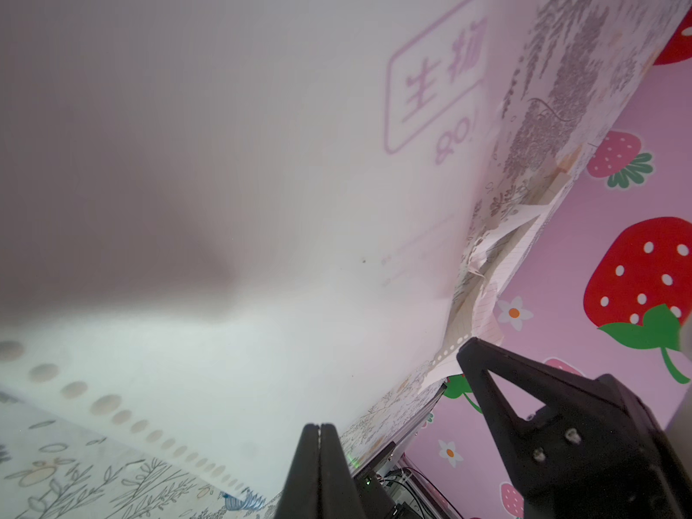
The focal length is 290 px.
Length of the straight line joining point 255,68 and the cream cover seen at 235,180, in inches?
roughly 0.9 inches
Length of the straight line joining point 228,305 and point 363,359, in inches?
roughly 5.4 inches
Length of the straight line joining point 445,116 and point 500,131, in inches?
roughly 2.7 inches
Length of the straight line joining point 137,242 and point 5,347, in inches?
roughly 1.3 inches
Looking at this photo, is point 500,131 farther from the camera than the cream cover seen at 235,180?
yes
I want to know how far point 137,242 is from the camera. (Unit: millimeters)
roughly 65 millimeters
